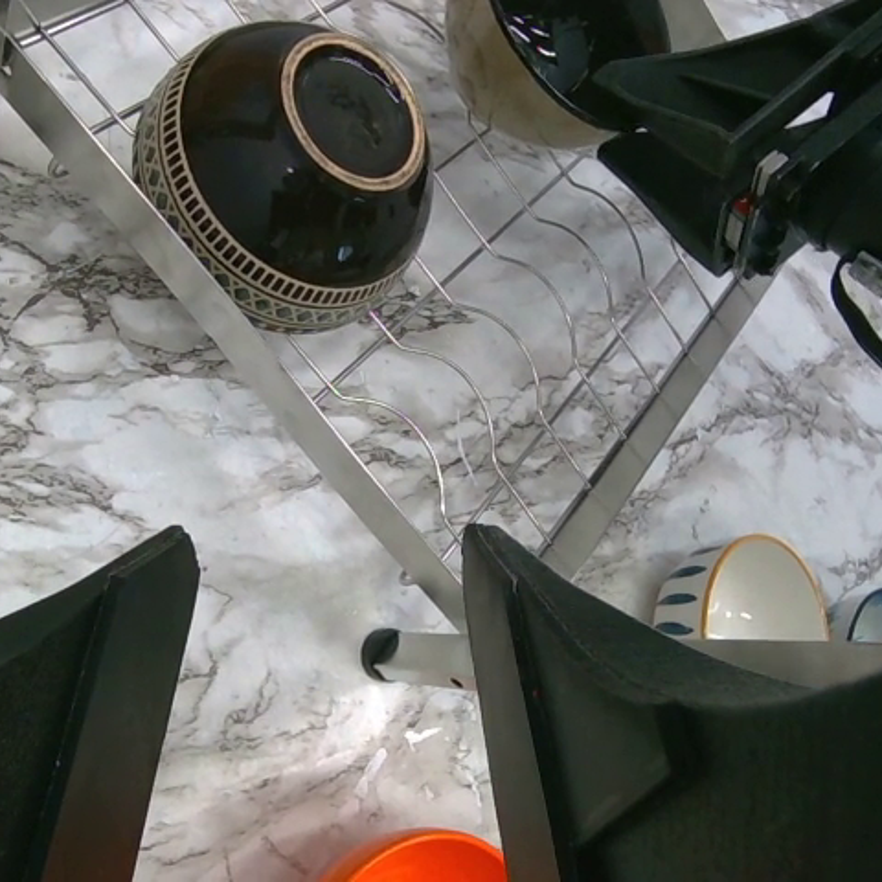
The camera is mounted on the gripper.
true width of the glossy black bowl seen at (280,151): 90 millimeters.
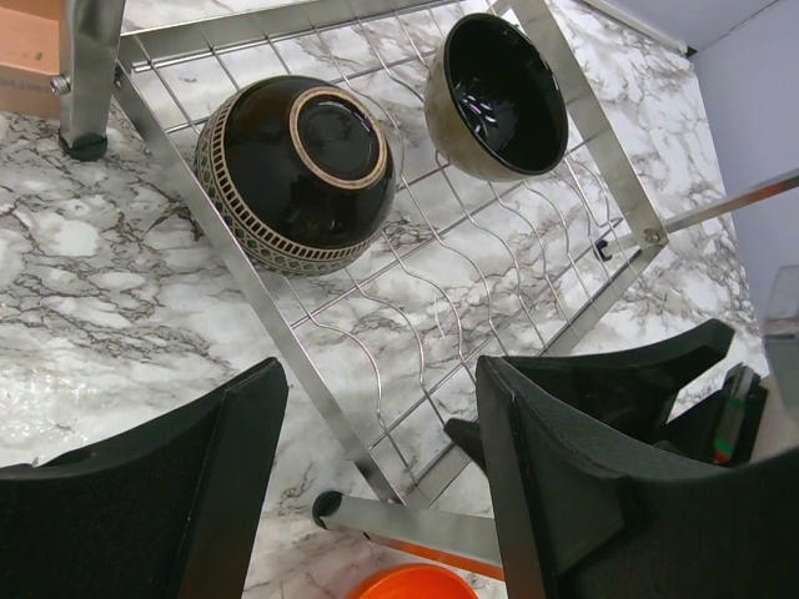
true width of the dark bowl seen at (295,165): 91 millimeters.
